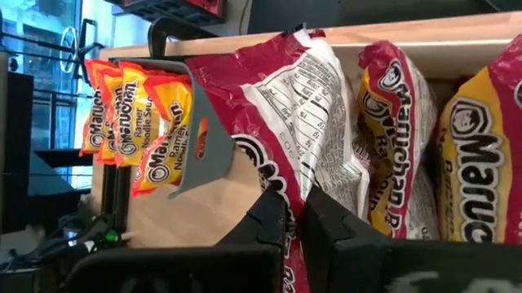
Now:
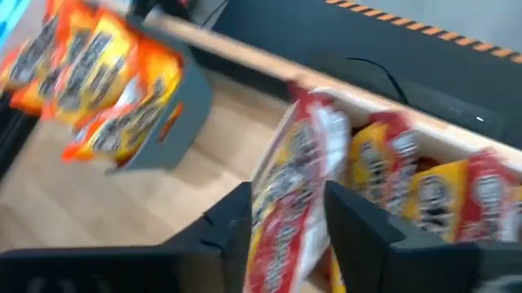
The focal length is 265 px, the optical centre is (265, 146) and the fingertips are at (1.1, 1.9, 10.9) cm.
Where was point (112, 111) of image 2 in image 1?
[153, 145]
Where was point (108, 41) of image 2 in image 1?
[135, 87]
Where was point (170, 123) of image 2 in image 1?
[202, 138]
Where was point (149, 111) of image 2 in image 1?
[179, 134]
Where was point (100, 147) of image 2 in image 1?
[155, 177]
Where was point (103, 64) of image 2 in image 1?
[138, 109]
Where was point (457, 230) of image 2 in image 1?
[514, 160]
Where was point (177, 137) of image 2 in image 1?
[216, 147]
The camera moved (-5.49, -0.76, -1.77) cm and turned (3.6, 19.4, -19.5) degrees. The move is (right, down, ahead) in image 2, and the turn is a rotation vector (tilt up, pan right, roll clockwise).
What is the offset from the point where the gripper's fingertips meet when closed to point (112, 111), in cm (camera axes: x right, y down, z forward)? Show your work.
Same point in image 1: (153, 145)
Lens distortion: small
Without the rotation = (153, 145) rotated by (-3.6, -19.4, 19.5) degrees = (33, 99)
Disparity in x = 33 - 112 = -79 px
Pixels from centre = 33 - 265 = -232 px
Depth = (focal length * move right - pixels from centre * move ahead) / disparity = (265 * (-5.49) - (-232) * (-1.77)) / (-79) = (-1454.85 - 410.64) / (-79) = -1865.49 / (-79) = 23.6 cm
Right of the camera = (x - centre x) * depth / focal length = (112 - 265) * 23.6 / 265 = -13.6 cm
Down from the camera = (y - centre y) * depth / focal length = (111 - 146) * 23.6 / 265 = -3.1 cm
From the fingertips = (right, down, depth) - fingertips = (-13.6, -3.1, 23.6) - (1.1, 1.9, 10.9) = (-14.7, -5.0, 12.7) cm
Would the fingertips close on that exact spot? no
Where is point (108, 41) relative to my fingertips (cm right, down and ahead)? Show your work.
Same point in image 1: (135, 87)
Lens distortion: small
Without the rotation = (135, 87) rotated by (-3.6, -19.4, 19.5) degrees = (37, 25)
Disparity in x = 37 - 108 = -71 px
Pixels from centre = 37 - 265 = -228 px
Depth = (focal length * move right - pixels from centre * move ahead) / disparity = (265 * (-5.49) - (-228) * (-1.77)) / (-71) = (-1454.85 - 403.56) / (-71) = -1858.41 / (-71) = 26.2 cm
Right of the camera ~ -15.8 cm
Down from the camera ~ -10.5 cm
From the fingertips = (right, down, depth) - fingertips = (-15.8, -10.5, 26.2) - (1.1, 1.9, 10.9) = (-16.9, -12.4, 15.3) cm
Would the fingertips close on that exact spot? no
